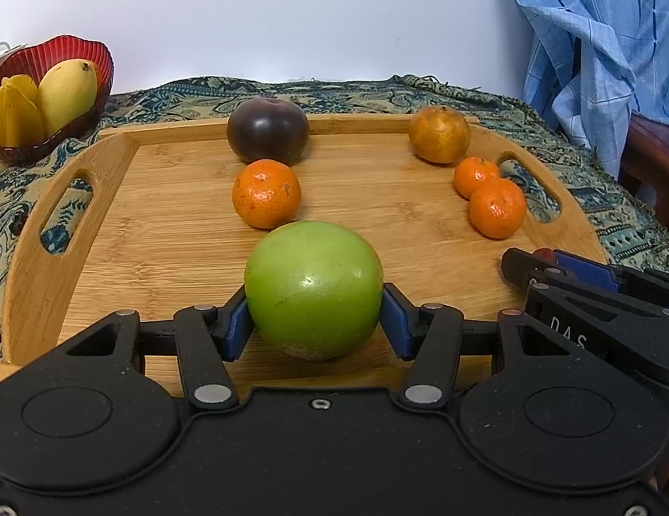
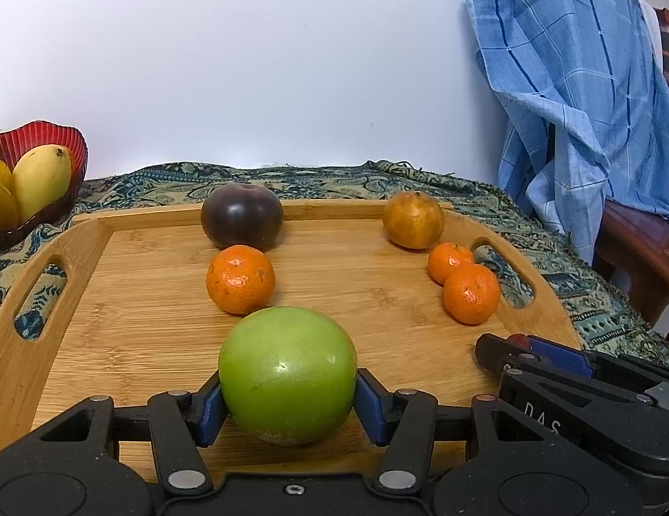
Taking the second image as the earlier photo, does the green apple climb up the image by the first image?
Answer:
yes
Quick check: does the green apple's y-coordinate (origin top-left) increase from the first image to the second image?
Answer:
yes
